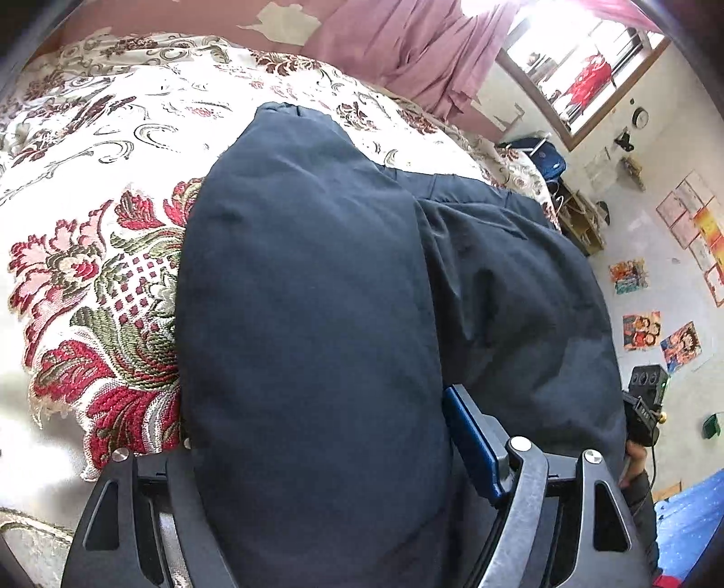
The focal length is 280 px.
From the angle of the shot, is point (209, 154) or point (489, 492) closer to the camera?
point (489, 492)

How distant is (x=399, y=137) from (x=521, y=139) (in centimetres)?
101.0

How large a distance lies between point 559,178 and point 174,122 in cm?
148.3

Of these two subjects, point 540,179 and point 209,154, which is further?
point 540,179

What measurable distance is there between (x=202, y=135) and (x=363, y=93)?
645 millimetres

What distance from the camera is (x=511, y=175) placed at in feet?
3.045

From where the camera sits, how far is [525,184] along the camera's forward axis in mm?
922

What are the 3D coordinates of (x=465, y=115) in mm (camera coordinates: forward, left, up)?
(938, -483, 891)

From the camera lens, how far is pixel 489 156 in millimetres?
949

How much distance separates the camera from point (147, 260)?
9.0cm

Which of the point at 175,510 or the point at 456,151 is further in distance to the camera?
the point at 456,151

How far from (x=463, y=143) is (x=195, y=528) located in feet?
3.421

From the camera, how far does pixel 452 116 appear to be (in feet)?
3.039

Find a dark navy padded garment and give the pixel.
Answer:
(312, 289)

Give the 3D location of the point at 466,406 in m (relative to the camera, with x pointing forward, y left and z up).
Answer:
(0.090, -0.039, -0.032)

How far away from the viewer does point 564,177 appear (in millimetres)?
1323

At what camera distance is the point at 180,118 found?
0.477ft

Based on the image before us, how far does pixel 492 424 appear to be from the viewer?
80mm
